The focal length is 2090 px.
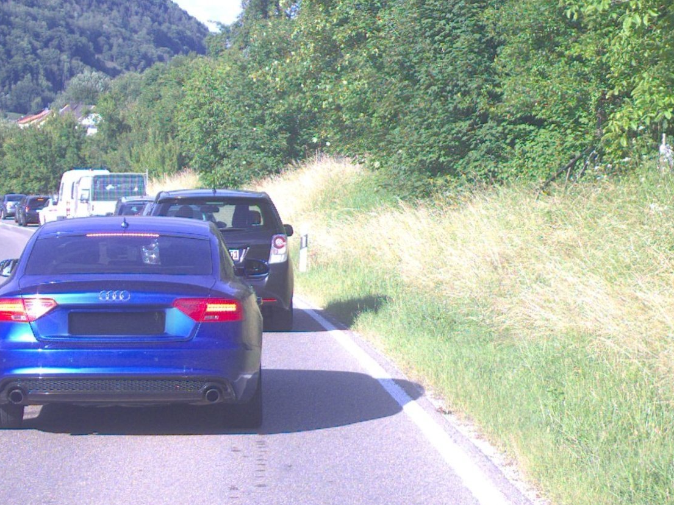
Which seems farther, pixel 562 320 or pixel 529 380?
pixel 562 320

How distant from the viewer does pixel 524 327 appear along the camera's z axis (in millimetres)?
21674

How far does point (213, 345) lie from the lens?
12.6 metres

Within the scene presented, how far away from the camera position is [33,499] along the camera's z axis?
34.8 feet

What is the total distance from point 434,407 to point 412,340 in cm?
504

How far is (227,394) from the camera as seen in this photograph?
12846 millimetres

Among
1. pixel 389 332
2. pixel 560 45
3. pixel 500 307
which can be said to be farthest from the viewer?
pixel 560 45

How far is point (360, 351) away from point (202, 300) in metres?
8.33

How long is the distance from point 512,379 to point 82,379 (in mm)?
5120

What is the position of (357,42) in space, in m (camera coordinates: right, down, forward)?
(0.53, -5.59, 56.01)

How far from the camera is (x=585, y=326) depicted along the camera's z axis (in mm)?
18271

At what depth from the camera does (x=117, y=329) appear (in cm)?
1268

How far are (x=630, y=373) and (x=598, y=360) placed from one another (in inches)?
48.2

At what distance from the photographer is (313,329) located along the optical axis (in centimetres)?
2413

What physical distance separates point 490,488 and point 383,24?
4011 centimetres

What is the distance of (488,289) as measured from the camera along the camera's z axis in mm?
24717

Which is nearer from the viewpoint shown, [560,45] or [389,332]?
[389,332]

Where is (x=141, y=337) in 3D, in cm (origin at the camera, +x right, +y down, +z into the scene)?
(-118, 51, 1264)

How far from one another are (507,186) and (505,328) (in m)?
24.7

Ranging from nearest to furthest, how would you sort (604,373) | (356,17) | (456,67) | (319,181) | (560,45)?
(604,373), (560,45), (456,67), (356,17), (319,181)

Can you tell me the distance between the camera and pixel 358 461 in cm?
1222

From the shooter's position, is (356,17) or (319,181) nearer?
(356,17)

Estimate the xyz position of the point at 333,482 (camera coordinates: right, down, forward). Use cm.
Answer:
(-2, 122, 1119)
